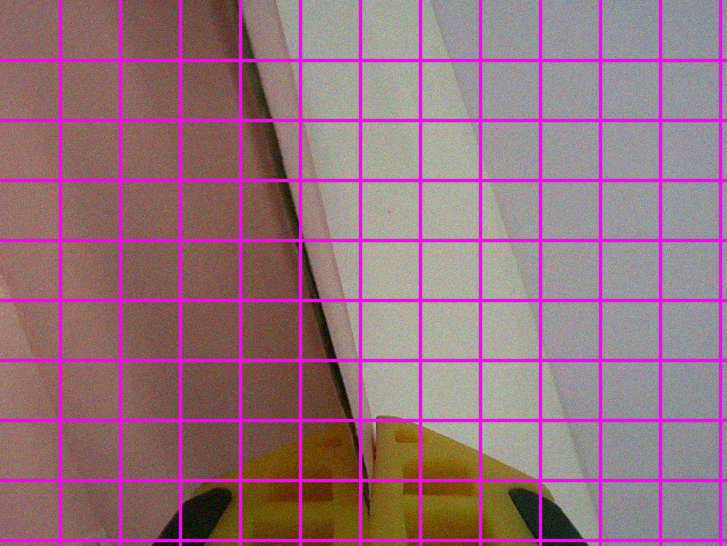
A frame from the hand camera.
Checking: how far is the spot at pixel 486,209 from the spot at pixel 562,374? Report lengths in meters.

0.212

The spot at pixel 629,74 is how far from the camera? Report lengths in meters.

0.417

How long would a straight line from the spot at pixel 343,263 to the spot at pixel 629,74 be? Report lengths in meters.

0.336

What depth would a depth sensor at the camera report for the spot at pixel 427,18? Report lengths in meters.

0.518

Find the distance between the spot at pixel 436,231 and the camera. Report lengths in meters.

0.422

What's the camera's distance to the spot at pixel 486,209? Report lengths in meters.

0.509

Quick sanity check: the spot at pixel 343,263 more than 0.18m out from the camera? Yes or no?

Yes.

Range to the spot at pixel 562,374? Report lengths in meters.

0.516

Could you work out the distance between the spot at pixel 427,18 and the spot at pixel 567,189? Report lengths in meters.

0.257

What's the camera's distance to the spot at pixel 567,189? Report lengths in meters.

0.473

